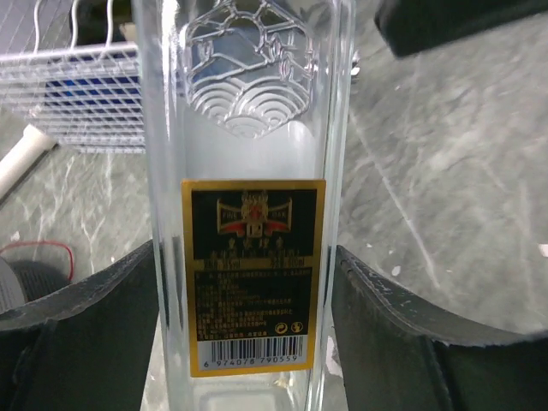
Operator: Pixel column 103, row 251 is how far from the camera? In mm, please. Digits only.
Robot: 365
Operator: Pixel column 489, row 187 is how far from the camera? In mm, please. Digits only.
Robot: 296
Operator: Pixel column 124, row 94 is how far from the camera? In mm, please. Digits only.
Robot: 292
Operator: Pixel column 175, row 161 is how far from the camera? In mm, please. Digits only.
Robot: 129
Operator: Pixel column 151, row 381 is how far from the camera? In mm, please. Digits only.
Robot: 307
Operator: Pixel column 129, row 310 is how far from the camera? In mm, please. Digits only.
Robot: 98
